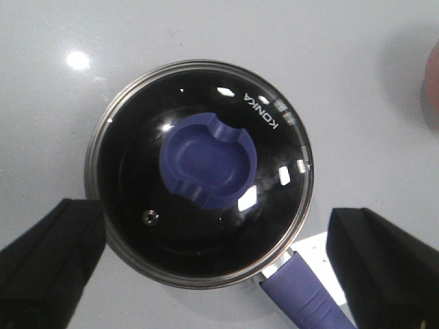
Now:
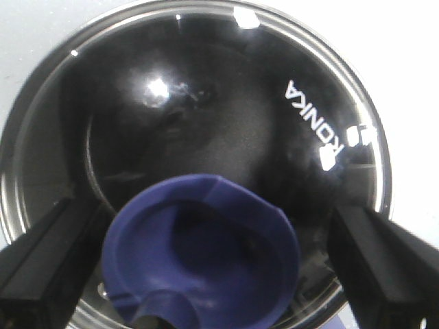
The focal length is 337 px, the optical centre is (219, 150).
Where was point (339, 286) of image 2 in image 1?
[294, 220]
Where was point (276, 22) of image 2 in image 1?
[235, 71]
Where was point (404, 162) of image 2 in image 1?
[337, 176]
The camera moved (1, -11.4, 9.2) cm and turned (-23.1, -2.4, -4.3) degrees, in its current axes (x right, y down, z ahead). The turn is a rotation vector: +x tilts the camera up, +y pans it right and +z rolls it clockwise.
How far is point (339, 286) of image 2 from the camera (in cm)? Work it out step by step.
Match in image 1: (294, 220)
Lens distortion: small
With the camera's turn undone = (294, 220) rotated by (23.1, 2.4, 4.3) degrees = (308, 88)
Parallax in y = 88 - 286 = -198 px
Pixels from centre = 88 - 150 = -62 px
Depth = (focal length * move down - pixels from centre * move ahead) / parallax = (337 * (-11.4) - (-62) * 9.2) / (-198) = (-3841.8 - (-570.4)) / (-198) = -3271.4 / (-198) = 16.5 cm
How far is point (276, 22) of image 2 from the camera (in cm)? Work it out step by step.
Match in image 1: (235, 71)
Lens distortion: small
With the camera's turn undone = (235, 71) rotated by (23.1, 2.4, 4.3) degrees = (267, -96)
Parallax in y = -96 - 22 = -118 px
Pixels from centre = -96 - 150 = -246 px
Depth = (focal length * move down - pixels from centre * move ahead) / parallax = (337 * (-11.4) - (-246) * 9.2) / (-118) = (-3841.8 - (-2263.2)) / (-118) = -1578.6 / (-118) = 13.4 cm
